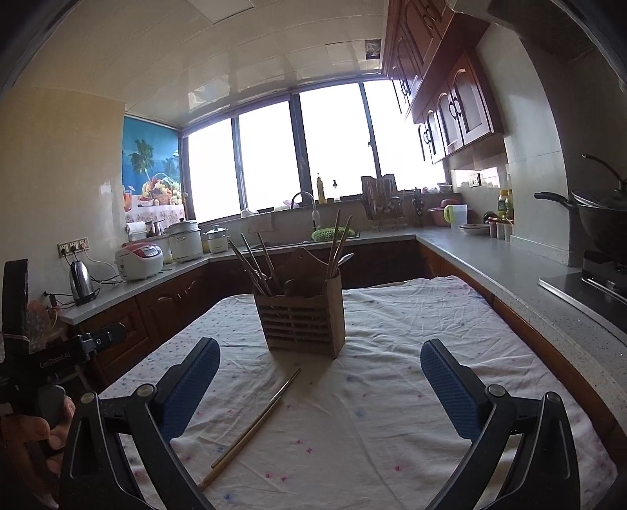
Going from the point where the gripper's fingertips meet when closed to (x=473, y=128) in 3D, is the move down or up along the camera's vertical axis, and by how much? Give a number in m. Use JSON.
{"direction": "up", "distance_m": 0.674}

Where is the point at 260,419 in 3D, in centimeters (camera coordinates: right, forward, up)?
(-7.6, 26.4, -19.6)

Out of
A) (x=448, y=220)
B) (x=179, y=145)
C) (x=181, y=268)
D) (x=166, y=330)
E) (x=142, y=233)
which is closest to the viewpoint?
(x=166, y=330)

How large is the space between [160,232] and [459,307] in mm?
2145

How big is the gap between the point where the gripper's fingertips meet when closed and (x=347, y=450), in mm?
180

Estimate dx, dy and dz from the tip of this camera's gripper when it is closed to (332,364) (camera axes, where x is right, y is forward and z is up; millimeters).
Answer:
(22, 251, -122)

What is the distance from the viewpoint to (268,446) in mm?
221

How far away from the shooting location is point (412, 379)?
30.2 cm

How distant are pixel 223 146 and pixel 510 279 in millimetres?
2579

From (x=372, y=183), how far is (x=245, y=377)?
1.590m

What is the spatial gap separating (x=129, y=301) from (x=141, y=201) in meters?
1.226

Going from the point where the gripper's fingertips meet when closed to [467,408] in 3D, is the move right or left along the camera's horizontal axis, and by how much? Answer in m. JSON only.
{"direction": "right", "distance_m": 0.049}

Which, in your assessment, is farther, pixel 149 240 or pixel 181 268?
pixel 149 240

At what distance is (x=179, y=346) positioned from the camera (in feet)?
1.582

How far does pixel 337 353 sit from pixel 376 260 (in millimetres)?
1083

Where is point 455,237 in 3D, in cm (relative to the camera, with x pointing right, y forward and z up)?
(68.0, 105.2, 15.5)

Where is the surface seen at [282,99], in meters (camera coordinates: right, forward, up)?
(-0.343, 1.901, 1.638)

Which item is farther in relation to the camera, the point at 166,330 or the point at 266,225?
the point at 266,225

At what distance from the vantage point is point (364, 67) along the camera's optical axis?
1588mm

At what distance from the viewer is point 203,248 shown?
190.4cm

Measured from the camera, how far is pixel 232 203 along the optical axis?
7.464ft

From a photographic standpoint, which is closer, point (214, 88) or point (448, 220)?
point (448, 220)

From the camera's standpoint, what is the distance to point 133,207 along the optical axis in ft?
5.116

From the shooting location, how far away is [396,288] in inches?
25.69

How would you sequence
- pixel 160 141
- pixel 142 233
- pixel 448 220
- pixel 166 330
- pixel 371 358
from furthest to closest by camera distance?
pixel 160 141 → pixel 142 233 → pixel 448 220 → pixel 166 330 → pixel 371 358

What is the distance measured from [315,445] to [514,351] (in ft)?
1.108

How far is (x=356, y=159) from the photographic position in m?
1.967
